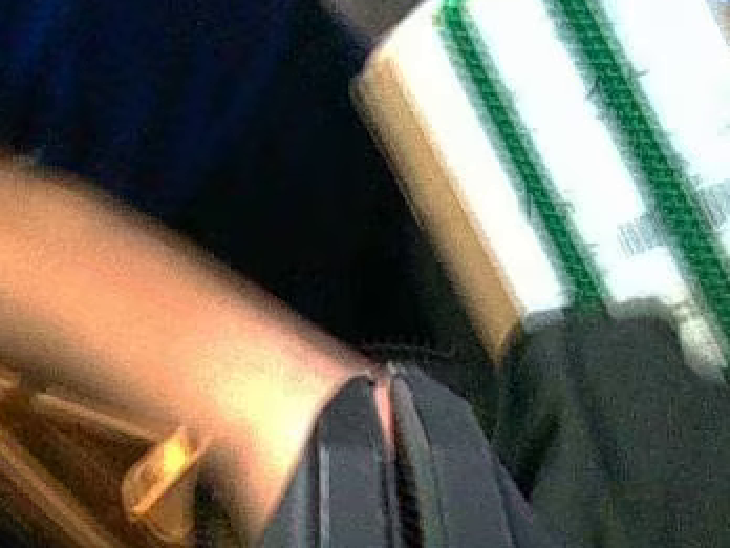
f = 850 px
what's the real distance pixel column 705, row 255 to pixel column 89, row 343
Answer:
About 21.9cm
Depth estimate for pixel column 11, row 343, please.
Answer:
About 33.4cm
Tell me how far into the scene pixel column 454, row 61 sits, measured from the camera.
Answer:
About 27.3cm
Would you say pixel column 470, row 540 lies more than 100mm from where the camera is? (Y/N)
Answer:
N
